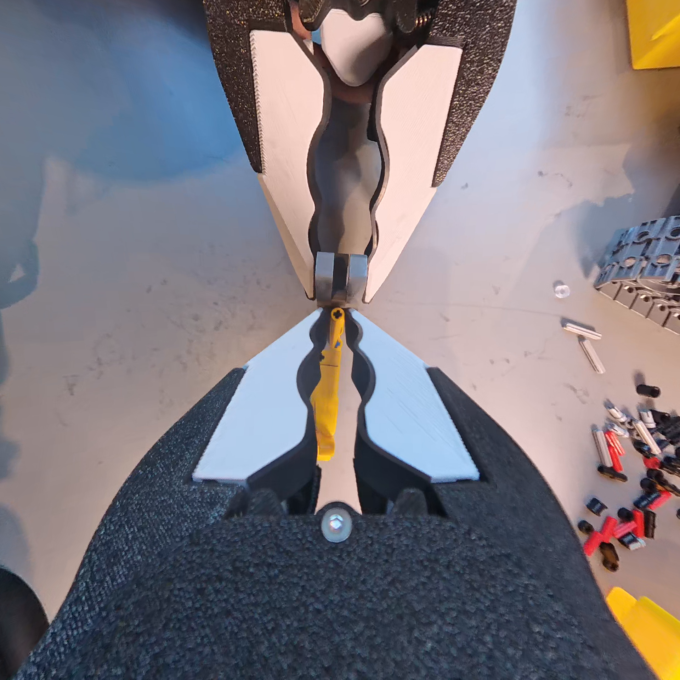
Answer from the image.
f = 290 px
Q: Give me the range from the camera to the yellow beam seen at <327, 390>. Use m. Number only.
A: 0.158
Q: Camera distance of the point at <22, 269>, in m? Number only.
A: 0.173
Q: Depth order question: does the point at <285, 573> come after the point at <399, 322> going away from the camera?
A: No
